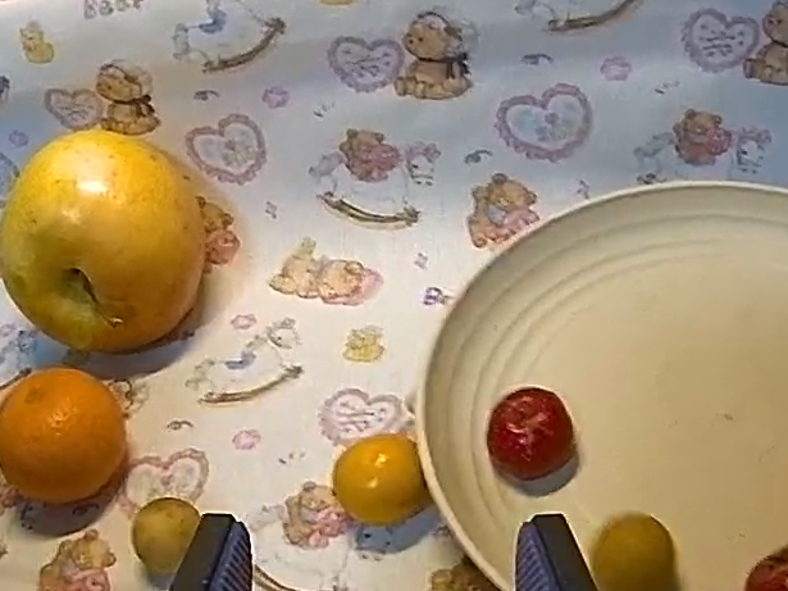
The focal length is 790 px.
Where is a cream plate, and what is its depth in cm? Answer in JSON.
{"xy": [715, 337], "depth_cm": 25.4}
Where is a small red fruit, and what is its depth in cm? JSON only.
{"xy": [529, 436], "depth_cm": 22.3}
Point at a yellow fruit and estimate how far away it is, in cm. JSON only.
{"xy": [381, 487], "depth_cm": 22.4}
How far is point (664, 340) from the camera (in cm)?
25.9
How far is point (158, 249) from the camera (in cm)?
28.4
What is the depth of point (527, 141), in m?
0.296
